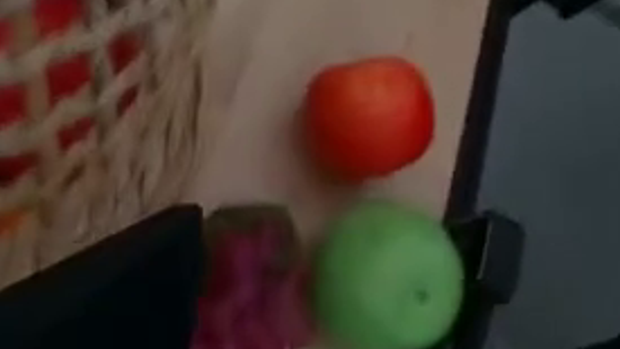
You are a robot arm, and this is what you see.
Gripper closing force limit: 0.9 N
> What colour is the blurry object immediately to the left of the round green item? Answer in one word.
Purple
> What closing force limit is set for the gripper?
0.9 N
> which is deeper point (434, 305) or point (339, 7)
point (339, 7)
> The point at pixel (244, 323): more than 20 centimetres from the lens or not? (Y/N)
Y
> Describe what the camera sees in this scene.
A round red item and a round green item that looks like an apple sit on a pale, tan surface, with a blurry pinkish-purple object beside the green one. A woven, net-like basket with red things showing through it is at the upper left. Dark gripper parts show at the lower left and on the right, and there is a grey area along the right edge.
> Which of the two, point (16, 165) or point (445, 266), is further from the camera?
point (445, 266)
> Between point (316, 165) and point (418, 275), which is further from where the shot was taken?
point (316, 165)
